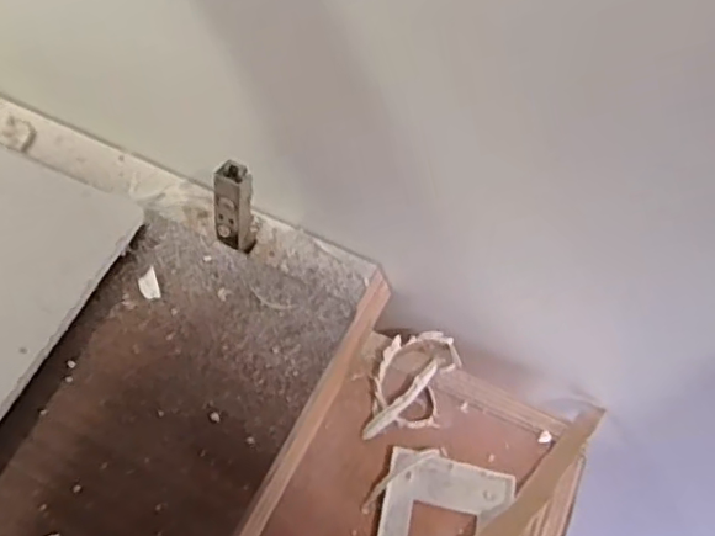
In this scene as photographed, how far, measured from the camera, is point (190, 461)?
361 mm

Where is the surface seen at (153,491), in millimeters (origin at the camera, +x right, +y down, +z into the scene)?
(-99, 108, 349)

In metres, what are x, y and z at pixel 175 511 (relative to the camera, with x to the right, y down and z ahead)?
(-0.087, 0.117, 0.344)

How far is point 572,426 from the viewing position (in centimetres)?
44.9

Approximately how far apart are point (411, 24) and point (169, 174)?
21.2cm

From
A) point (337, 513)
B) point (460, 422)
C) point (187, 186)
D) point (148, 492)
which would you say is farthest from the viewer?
point (187, 186)

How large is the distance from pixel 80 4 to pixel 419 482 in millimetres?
347

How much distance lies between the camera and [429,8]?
34.3 cm

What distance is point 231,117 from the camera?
44.3 centimetres

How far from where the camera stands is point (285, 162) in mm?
450

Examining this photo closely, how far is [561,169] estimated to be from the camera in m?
0.391

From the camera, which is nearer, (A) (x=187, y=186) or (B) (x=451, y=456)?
(B) (x=451, y=456)

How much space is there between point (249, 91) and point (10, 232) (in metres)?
0.156

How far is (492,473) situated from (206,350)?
0.175 m

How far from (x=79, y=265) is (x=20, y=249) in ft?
0.116

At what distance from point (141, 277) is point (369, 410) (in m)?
0.153

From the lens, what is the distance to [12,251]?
40.3 cm

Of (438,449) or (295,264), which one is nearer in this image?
(438,449)

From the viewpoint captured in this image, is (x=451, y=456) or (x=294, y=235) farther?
(x=294, y=235)

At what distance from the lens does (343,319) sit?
16.83 inches

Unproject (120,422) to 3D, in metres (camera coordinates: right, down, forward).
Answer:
(-0.121, 0.079, 0.368)

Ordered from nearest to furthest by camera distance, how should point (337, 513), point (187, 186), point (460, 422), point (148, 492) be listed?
point (148, 492)
point (337, 513)
point (460, 422)
point (187, 186)

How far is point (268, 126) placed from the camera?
0.435 meters
